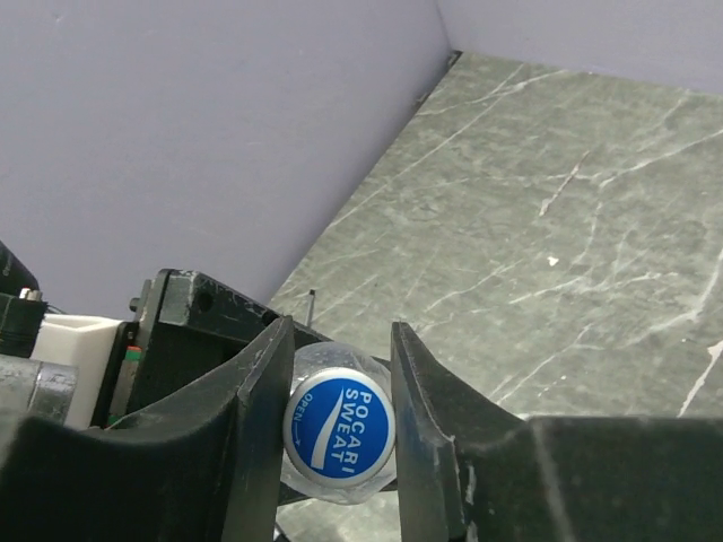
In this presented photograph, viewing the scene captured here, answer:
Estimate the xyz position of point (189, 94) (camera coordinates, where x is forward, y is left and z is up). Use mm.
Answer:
(562, 199, 204)

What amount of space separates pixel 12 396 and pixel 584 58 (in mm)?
733

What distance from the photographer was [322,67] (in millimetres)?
666

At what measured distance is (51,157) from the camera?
495mm

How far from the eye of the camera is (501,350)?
54.2 centimetres

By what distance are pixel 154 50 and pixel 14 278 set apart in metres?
0.403

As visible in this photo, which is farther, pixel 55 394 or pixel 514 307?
pixel 514 307

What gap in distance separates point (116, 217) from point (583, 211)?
54.2 centimetres

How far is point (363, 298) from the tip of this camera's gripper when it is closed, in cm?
51.0

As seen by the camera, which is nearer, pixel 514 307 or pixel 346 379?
pixel 346 379

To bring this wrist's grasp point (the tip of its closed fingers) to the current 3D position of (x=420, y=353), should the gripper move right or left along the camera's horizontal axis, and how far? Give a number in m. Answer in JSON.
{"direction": "right", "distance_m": 0.019}

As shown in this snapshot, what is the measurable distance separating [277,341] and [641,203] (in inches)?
21.54

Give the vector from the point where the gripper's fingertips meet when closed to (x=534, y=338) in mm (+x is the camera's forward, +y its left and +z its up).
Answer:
(383, -194, -55)

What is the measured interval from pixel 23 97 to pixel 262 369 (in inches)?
19.78

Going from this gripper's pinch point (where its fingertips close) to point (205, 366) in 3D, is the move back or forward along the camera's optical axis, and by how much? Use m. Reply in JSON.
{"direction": "forward", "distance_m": 0.051}

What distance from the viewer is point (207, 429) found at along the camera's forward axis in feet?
0.227

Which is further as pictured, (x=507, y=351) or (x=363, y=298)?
(x=363, y=298)

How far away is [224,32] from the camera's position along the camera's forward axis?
1.837 feet

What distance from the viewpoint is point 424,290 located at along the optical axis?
623mm

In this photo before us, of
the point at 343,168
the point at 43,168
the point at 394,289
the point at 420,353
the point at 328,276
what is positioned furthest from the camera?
the point at 343,168

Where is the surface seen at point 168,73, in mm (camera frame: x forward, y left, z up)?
(538, 213, 218)

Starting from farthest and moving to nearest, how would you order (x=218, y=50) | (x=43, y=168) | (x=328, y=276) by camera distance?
(x=328, y=276) → (x=218, y=50) → (x=43, y=168)

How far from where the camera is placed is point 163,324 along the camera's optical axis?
18.0 cm

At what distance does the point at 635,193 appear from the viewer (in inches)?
21.79

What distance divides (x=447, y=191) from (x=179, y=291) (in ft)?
1.784

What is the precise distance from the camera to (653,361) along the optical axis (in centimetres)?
46.9

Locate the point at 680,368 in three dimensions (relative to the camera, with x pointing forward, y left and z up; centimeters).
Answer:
(45.6, -29.9, -9.2)
